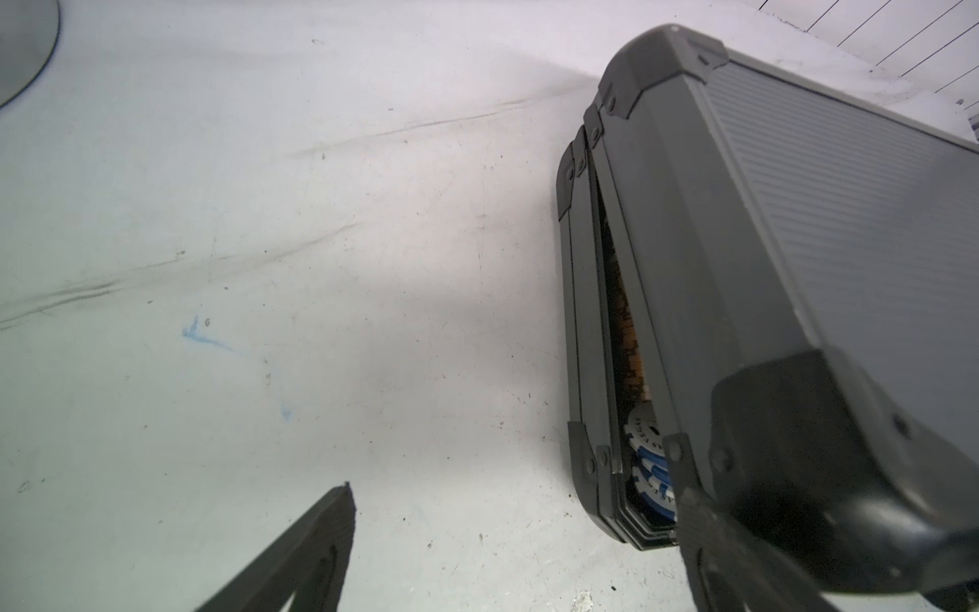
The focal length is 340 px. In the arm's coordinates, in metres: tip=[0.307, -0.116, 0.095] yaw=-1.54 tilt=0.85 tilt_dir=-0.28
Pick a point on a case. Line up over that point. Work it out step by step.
Case: pixel (794, 211)
Spot straight below the gripper: (448, 470)
Error right in the image ≈ 0.107 m
Error up in the image ≈ 0.091 m
Image right, in the arm's axes = (cos(yaw), sin(yaw)) = (cos(-1.54), sin(-1.54)) = (0.031, -1.000)
Image up, in the arm's axes = (-sin(yaw), cos(yaw)) = (1.000, 0.031)
Move = error right × image right + error up × image up = 0.107 × (0.031, -1.000) + 0.091 × (1.000, 0.031) = (0.094, -0.104) m
New position = tip + move = (0.307, -0.116) + (0.094, -0.104) = (0.401, -0.220) m
Length of the move = √(0.094² + (-0.104)²) = 0.140 m
Lined up before the move (within 0.02 m)? 0.140 ≥ 0.02, so no
